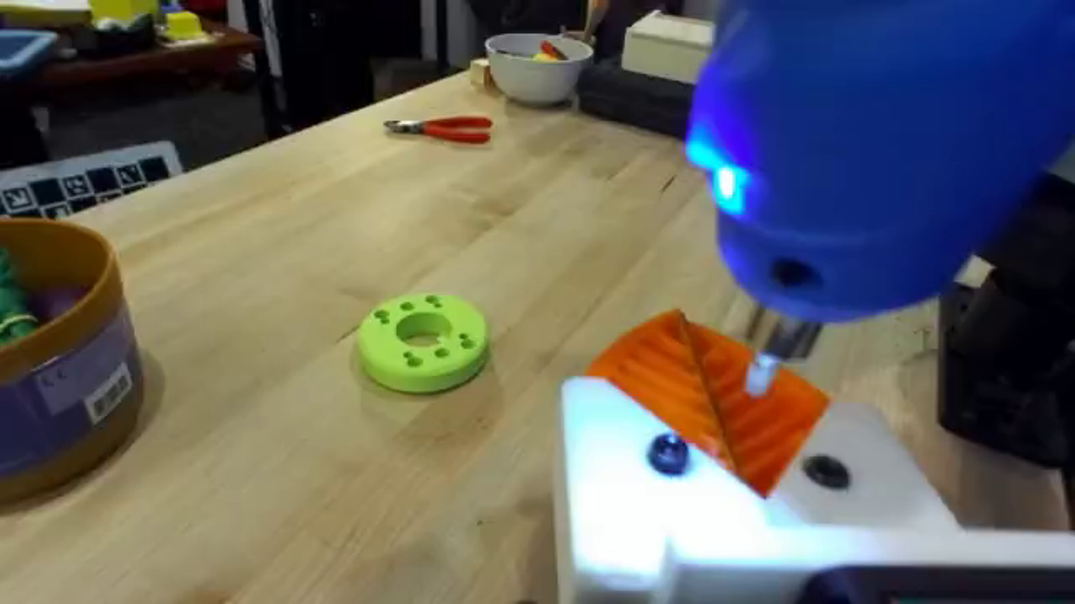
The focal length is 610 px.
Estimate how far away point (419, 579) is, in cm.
29.7
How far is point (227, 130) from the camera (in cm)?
307.0
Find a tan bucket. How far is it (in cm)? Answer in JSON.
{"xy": [49, 369], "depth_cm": 28.4}
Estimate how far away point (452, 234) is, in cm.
56.8
